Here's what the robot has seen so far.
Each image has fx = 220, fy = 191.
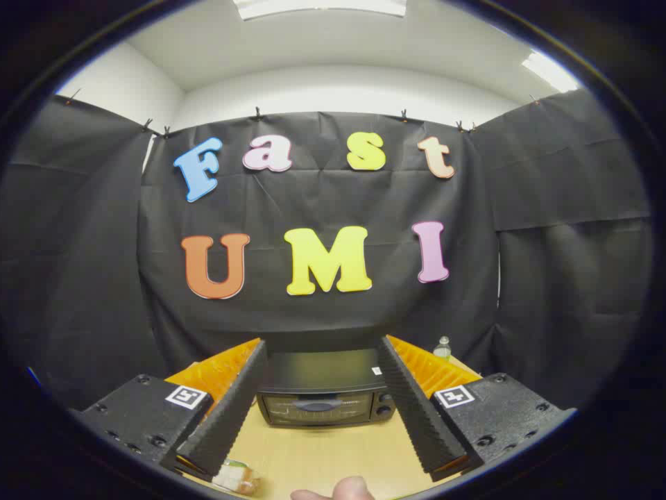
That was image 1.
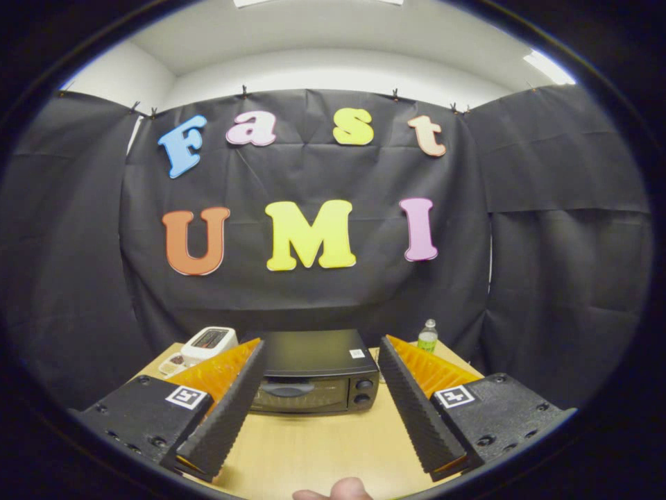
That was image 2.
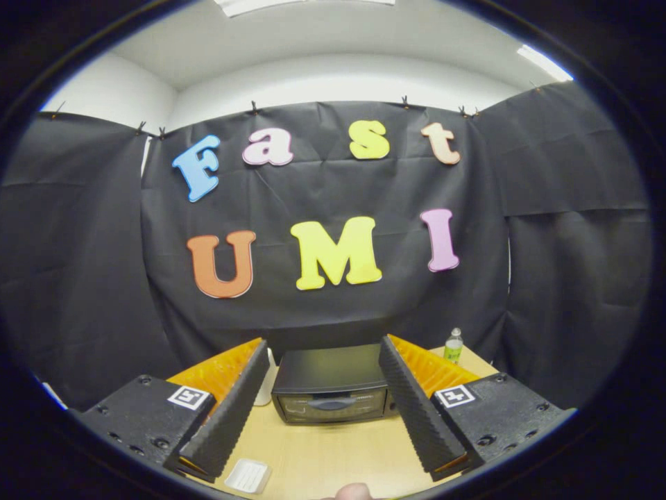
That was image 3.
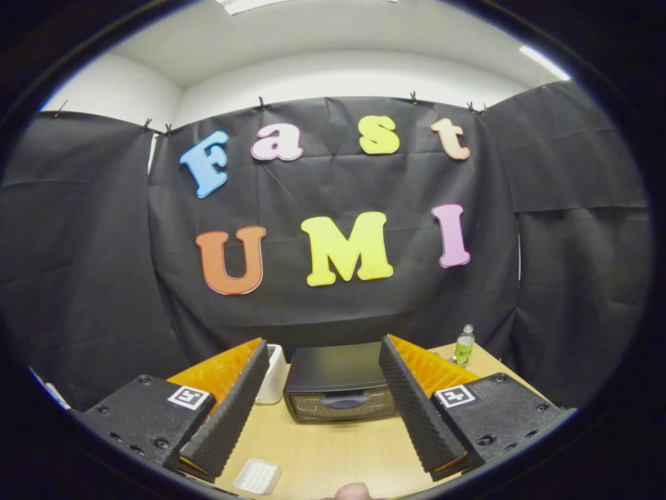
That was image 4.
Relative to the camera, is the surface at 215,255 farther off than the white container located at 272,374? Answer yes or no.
Yes.

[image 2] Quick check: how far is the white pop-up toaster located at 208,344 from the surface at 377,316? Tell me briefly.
roughly 65.7 cm

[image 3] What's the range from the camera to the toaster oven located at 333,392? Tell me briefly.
About 40.0 cm from the camera.

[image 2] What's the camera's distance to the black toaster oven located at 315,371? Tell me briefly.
39.6 cm from the camera.

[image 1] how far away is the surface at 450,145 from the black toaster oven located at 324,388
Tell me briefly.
About 144.7 cm apart.

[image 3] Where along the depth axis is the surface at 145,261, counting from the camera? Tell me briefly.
Approximately 74.8 cm.

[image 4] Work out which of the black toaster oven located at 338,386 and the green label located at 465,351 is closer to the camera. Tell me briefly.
The black toaster oven is the nearer one.

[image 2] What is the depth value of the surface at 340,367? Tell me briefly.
It's 41.4 cm away.

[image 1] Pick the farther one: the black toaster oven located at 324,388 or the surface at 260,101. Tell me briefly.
The surface at 260,101 is more distant.

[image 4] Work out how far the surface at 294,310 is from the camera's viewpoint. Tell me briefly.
Its depth is about 84.4 cm.

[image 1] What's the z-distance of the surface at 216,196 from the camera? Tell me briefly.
About 88.3 cm from the camera.

